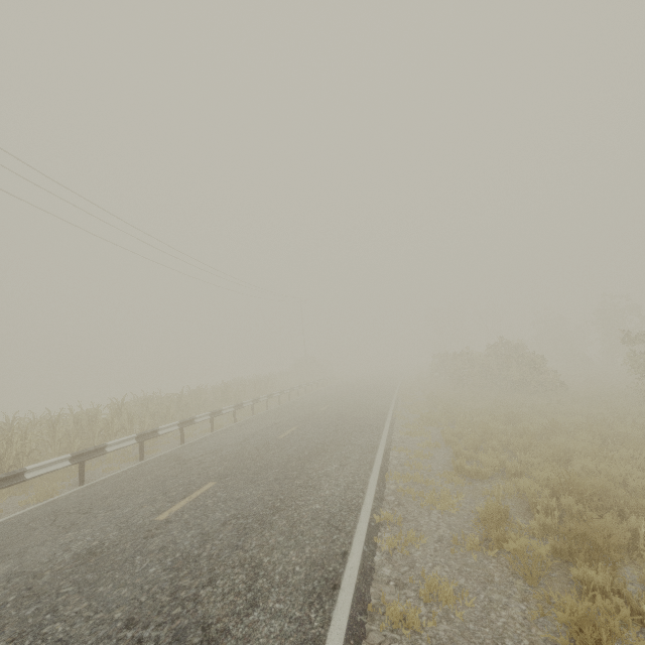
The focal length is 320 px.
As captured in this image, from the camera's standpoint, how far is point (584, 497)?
544cm

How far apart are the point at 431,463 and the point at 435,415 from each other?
18.9ft

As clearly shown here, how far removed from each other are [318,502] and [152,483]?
14.2ft

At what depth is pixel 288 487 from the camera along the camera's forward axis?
278 inches

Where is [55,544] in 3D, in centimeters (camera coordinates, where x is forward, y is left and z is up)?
(523, 432, -360)

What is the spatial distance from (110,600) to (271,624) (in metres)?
2.05

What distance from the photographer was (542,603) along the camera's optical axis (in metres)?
3.78

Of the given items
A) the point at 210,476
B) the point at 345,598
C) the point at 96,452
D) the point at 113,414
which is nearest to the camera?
the point at 345,598

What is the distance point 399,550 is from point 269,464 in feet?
14.9

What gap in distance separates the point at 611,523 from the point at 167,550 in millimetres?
6491

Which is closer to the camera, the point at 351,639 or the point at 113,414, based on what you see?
the point at 351,639

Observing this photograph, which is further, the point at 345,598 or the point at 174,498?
the point at 174,498

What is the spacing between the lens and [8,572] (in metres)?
4.55

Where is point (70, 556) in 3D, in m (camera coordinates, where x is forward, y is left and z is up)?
(4.84, 3.79, -3.51)

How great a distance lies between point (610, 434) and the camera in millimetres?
9273

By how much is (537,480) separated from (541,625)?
11.7 ft

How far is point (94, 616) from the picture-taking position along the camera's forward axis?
3.63m

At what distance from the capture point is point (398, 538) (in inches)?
203

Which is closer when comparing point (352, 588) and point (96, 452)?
point (352, 588)

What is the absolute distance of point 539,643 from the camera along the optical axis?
3.27 metres

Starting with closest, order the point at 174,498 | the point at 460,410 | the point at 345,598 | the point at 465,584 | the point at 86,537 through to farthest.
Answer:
the point at 345,598
the point at 465,584
the point at 86,537
the point at 174,498
the point at 460,410

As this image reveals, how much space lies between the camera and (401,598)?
3988 mm
